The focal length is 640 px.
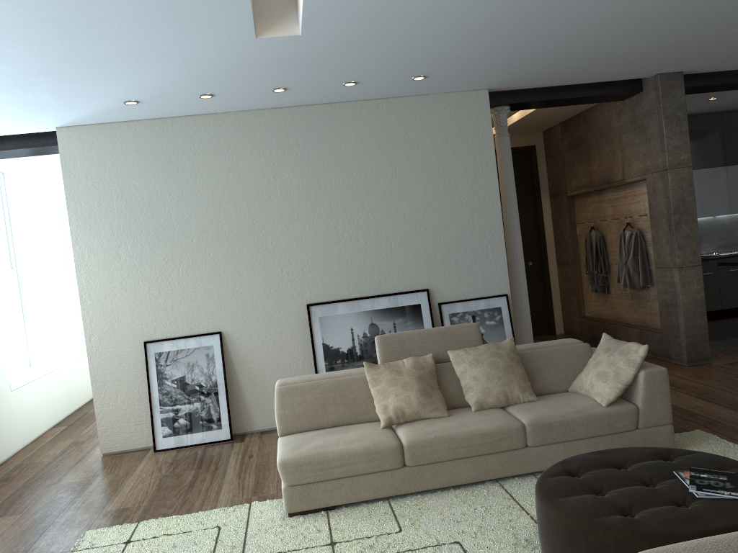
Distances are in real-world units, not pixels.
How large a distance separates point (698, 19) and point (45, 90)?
15.8 ft

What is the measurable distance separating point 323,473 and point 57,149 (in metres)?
4.30

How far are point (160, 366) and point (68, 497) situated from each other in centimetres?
138

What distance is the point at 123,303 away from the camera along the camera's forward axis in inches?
230

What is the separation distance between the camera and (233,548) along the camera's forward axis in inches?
139

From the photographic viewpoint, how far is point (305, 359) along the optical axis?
606 cm

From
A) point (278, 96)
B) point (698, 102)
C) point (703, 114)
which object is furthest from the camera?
point (703, 114)

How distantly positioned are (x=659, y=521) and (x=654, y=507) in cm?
16

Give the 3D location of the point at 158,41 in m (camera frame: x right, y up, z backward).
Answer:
(-1.29, 1.44, -3.91)

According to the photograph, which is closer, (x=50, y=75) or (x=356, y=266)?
(x=50, y=75)

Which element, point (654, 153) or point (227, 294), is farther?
point (654, 153)

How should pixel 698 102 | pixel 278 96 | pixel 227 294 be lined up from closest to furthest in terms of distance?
1. pixel 278 96
2. pixel 227 294
3. pixel 698 102

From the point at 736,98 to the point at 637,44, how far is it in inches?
165

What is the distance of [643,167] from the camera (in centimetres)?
690

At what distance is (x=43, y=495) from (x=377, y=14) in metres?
4.27

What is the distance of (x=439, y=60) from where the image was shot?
5057 mm

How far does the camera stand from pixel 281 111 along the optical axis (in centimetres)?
597

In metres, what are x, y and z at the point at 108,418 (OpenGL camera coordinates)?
(-2.38, -1.30, -5.84)

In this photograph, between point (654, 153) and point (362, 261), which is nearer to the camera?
point (362, 261)

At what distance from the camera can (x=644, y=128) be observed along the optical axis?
679cm

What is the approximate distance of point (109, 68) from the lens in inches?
169

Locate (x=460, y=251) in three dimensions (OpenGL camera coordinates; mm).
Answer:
(894, 242, -6220)

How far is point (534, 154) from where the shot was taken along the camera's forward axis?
9319 mm
